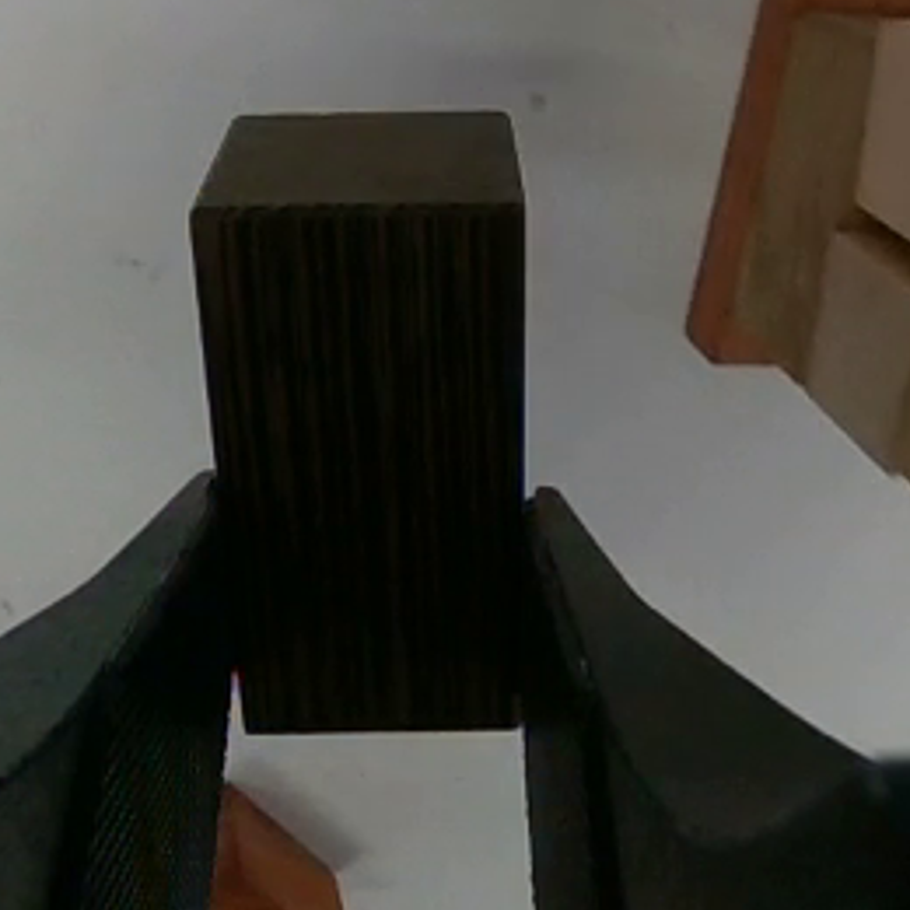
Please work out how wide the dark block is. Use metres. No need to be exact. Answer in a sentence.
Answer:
Edge to edge, the dark block spans 0.03 meters.
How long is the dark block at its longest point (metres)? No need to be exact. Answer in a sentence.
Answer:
Judging from the image, the dark block is about 0.06 meters long.
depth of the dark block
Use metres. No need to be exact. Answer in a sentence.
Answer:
From the lens, the dark block is about 0.12 meters away.
